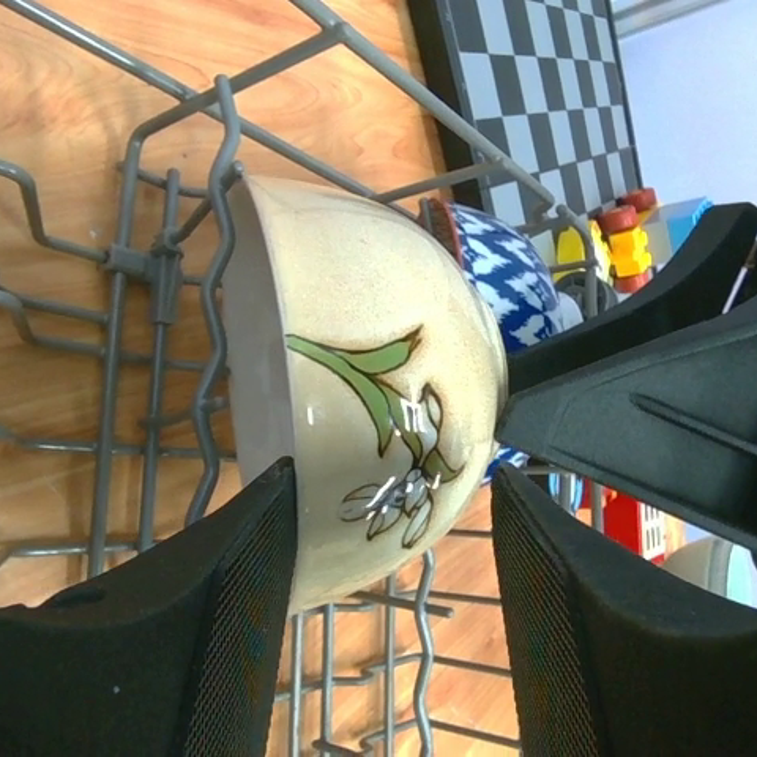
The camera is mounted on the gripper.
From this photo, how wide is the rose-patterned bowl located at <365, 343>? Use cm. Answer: 6.8 centimeters
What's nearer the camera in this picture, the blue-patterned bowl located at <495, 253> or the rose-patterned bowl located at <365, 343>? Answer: The rose-patterned bowl
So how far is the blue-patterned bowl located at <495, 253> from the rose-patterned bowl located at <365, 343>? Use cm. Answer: 7.8 centimeters
